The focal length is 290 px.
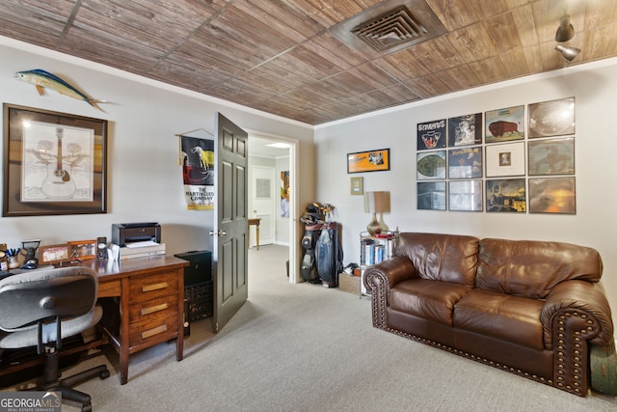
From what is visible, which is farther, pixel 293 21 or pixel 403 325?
pixel 403 325

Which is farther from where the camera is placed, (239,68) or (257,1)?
(239,68)

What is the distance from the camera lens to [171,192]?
301 cm

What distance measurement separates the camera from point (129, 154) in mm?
2744

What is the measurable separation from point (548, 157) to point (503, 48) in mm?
1169

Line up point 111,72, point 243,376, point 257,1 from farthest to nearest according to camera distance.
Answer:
1. point 111,72
2. point 243,376
3. point 257,1

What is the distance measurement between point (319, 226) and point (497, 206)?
7.44 feet

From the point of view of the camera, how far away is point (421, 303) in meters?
2.53

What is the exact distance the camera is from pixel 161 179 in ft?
9.68

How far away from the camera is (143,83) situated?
9.27 ft

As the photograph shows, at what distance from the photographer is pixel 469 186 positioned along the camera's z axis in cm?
321

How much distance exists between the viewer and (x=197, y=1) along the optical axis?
68.7 inches

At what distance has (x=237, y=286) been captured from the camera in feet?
10.9

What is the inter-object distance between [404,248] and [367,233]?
31.6 inches

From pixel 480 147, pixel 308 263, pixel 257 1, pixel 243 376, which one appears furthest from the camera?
pixel 308 263

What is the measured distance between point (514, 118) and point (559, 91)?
0.39m

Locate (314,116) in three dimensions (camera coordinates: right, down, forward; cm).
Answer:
(9, -132, 423)

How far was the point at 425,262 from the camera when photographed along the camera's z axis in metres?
3.11

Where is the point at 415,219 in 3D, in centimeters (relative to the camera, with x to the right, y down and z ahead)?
(135, 17, 363)

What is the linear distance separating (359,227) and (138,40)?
10.7 ft

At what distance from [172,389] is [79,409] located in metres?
0.52

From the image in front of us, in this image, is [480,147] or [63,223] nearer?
[63,223]

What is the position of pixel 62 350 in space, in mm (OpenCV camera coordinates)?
(-1872, 1099, 2182)
